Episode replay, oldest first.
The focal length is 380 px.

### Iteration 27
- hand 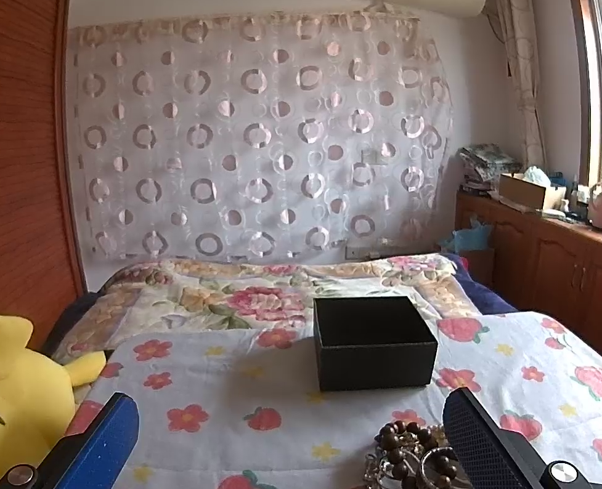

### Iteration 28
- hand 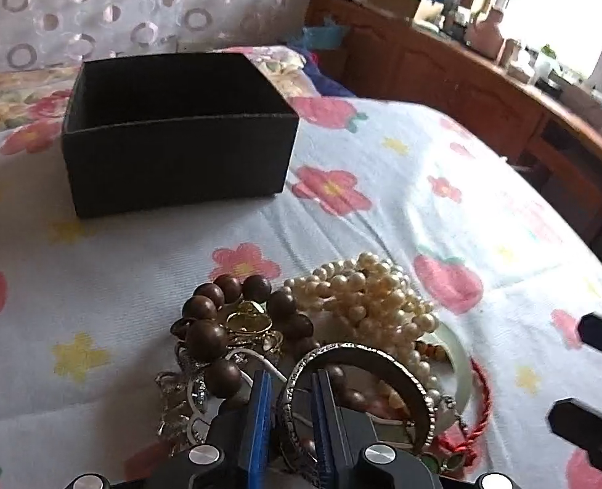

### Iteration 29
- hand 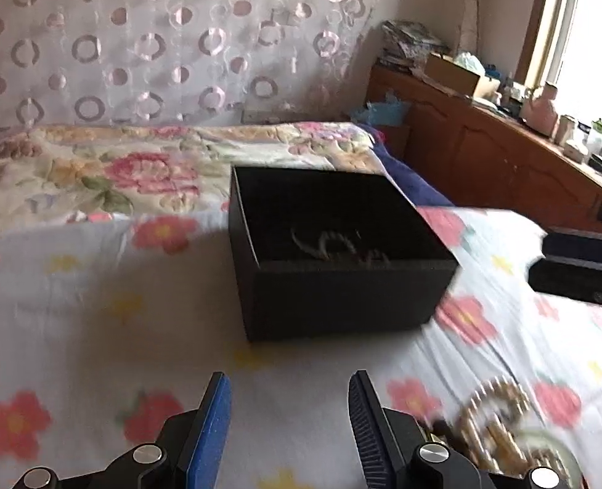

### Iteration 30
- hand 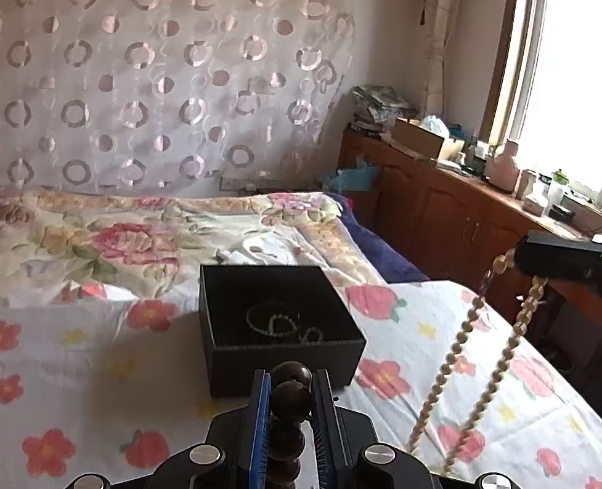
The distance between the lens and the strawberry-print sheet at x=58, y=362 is 0.28 m.
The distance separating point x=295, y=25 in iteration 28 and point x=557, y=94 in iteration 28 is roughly 1.47 m.
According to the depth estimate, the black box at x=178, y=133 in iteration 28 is 0.18 m from the camera.
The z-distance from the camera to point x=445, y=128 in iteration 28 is 0.41 m.
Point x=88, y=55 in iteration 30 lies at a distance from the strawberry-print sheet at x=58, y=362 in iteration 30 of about 1.85 m.
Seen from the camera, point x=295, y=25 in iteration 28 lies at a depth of 1.99 m.
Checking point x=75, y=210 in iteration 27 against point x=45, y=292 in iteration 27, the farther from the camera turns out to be point x=75, y=210 in iteration 27.
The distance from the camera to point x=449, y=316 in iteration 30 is 0.47 m.
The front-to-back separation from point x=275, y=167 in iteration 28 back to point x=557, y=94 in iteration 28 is 1.02 m.
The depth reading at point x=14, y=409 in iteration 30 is 0.22 m.
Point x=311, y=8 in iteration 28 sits 1.93 m from the camera.
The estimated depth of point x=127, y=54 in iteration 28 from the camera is 1.67 m.
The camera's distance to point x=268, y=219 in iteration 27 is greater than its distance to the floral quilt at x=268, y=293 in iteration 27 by 0.93 m.
